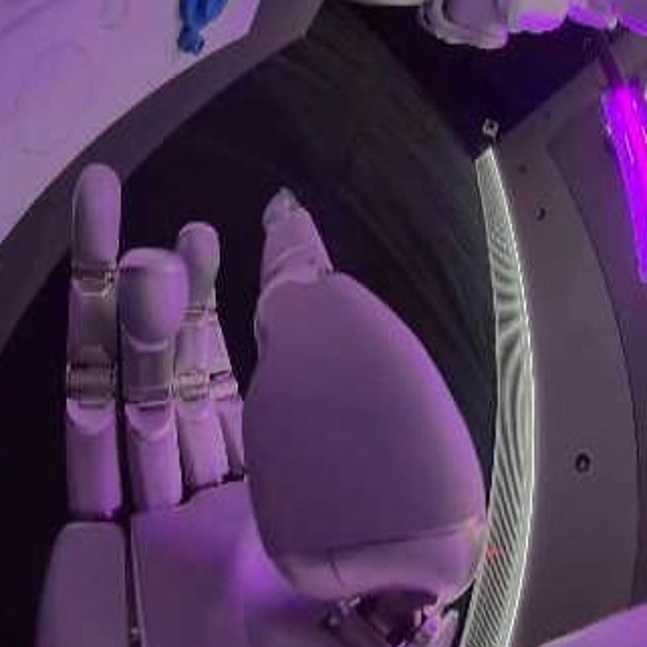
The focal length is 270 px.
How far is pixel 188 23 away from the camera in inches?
6.19

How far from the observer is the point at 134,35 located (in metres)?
0.12

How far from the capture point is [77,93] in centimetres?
10.3

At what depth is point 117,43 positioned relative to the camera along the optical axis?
0.362ft

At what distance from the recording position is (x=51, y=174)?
11.6cm

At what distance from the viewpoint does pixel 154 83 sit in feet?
0.59

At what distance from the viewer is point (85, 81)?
0.10 meters

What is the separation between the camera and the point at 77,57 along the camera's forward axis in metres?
0.09

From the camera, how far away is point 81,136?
129 mm
